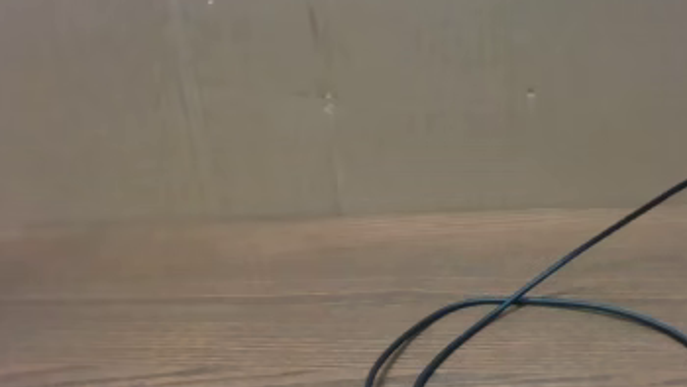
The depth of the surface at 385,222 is 63.6 cm.
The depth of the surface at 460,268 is 53.2 cm.
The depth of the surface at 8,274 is 65.0 cm.
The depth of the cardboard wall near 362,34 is 60.1 cm.
